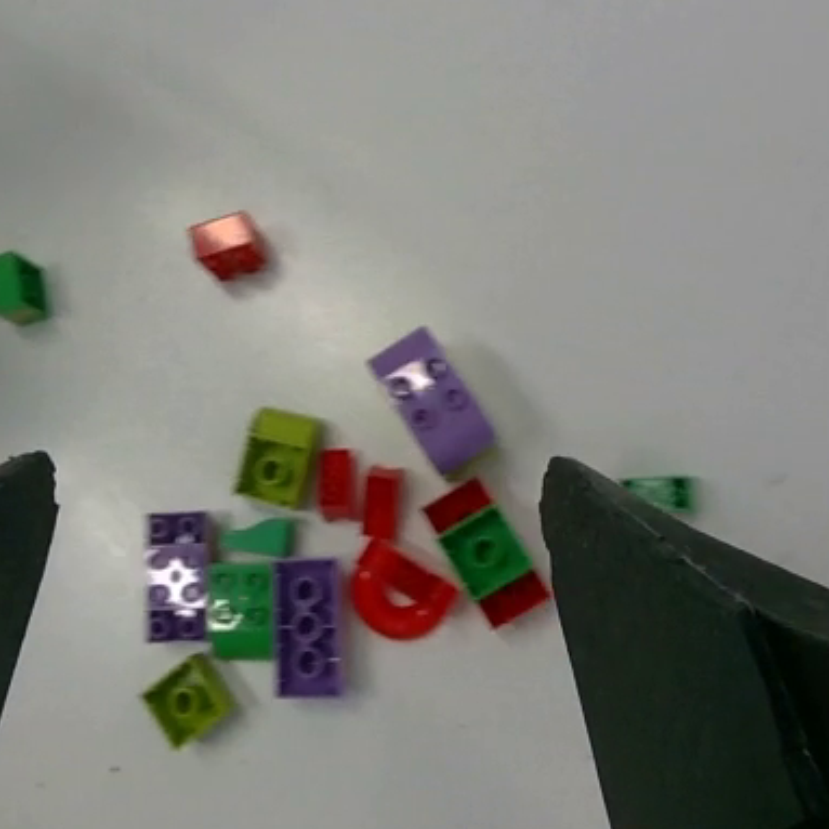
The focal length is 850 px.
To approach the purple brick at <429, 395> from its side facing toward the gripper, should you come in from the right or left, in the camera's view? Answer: left
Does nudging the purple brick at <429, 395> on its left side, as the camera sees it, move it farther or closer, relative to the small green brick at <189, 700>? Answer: farther
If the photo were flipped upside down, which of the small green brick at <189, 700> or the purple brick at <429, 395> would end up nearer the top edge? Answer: the small green brick
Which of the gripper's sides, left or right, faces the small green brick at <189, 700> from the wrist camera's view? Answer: left
